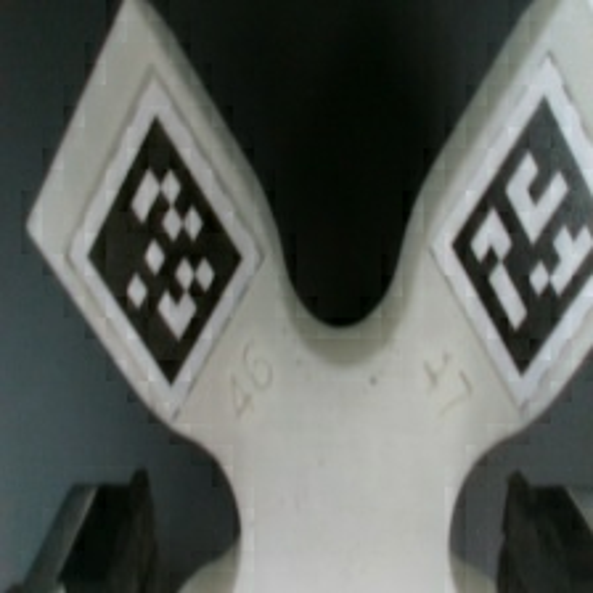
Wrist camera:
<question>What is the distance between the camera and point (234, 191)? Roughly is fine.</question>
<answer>It's about 74 millimetres away.</answer>
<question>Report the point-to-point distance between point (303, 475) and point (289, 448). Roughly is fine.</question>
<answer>Roughly 4 millimetres.</answer>
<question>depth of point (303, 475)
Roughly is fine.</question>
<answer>Roughly 82 millimetres.</answer>
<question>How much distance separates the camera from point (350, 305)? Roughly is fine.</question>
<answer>Estimated at 113 millimetres.</answer>
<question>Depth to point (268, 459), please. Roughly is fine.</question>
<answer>Estimated at 81 millimetres.</answer>
